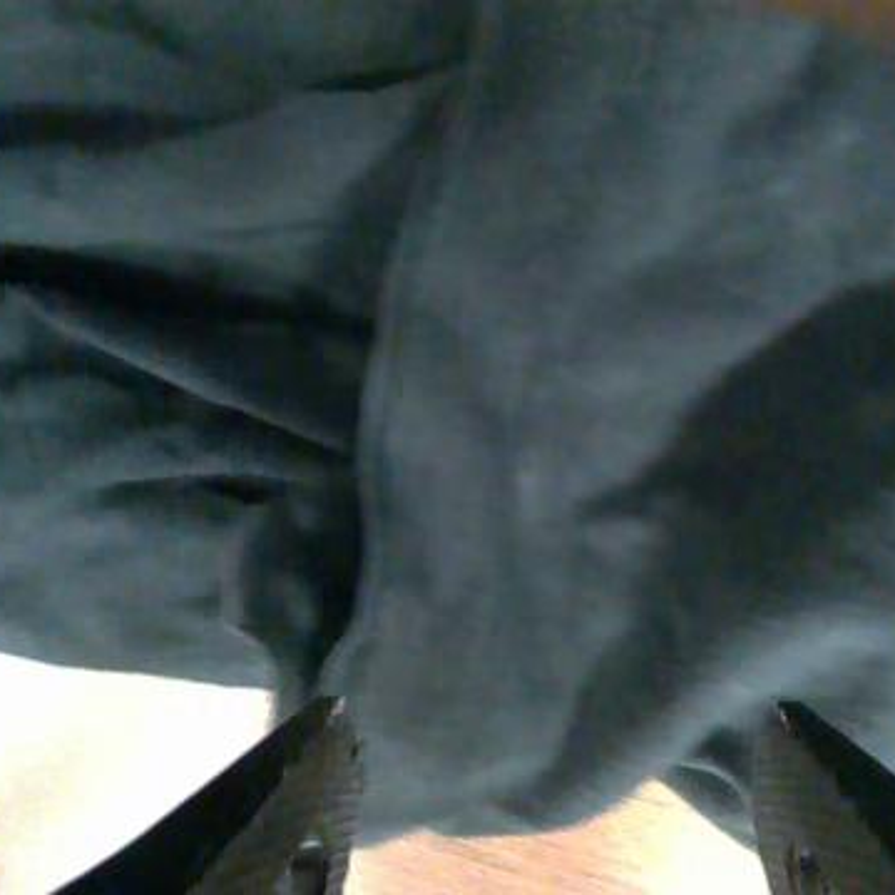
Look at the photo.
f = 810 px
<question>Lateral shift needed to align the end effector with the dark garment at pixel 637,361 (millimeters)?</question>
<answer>right 15 mm</answer>
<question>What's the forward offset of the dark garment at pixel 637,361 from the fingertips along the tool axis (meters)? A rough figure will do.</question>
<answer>0.07 m</answer>
